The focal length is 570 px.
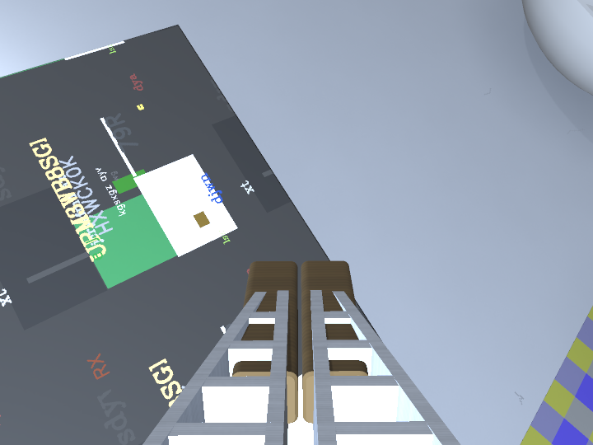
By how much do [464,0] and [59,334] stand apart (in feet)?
1.006

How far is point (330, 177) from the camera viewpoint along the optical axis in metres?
0.279

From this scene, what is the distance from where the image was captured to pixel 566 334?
0.906 ft

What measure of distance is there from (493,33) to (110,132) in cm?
25.0

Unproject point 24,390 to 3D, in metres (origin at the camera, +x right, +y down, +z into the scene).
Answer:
(-0.081, 0.050, 0.169)

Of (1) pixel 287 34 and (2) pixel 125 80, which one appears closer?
(2) pixel 125 80

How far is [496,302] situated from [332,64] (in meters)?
0.150

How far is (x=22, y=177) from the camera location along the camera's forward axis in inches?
7.65

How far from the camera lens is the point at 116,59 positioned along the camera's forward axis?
8.75 inches

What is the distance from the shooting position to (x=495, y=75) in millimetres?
336

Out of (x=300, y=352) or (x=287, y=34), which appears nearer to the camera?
(x=300, y=352)

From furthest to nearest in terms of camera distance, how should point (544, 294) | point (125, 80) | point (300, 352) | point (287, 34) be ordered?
point (287, 34) > point (544, 294) > point (125, 80) > point (300, 352)

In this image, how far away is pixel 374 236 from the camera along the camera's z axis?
0.891ft

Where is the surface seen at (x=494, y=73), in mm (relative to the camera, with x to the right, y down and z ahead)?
(117, -88, 336)

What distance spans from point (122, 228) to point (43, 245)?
0.025 meters

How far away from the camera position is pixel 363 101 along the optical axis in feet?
0.993

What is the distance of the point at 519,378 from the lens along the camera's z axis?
261mm

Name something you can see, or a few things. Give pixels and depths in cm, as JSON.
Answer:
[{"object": "box", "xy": [127, 239], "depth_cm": 19.5}]
